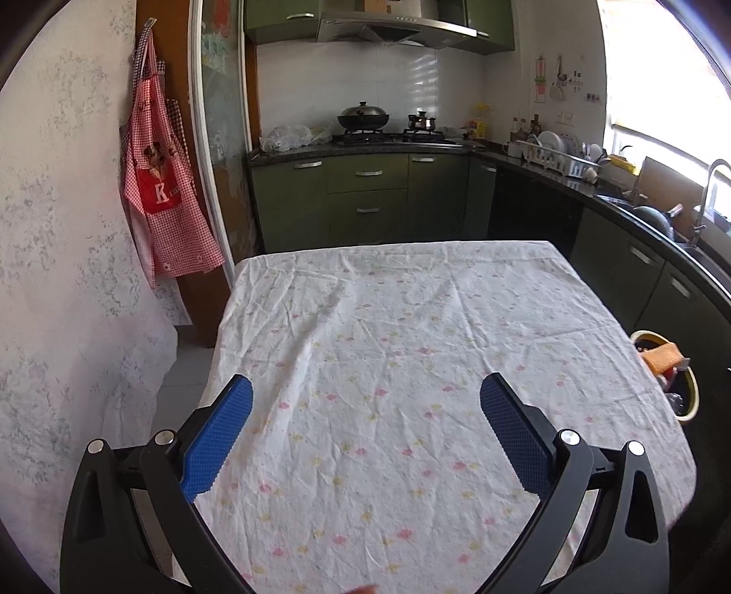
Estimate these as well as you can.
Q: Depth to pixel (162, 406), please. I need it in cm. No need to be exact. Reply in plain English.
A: Maybe 97 cm.
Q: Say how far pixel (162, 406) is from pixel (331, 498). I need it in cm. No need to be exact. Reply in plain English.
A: Just about 121 cm.
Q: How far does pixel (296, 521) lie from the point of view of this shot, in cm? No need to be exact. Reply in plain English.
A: Approximately 17 cm.
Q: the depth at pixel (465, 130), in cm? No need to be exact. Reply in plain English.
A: Estimated at 171 cm.
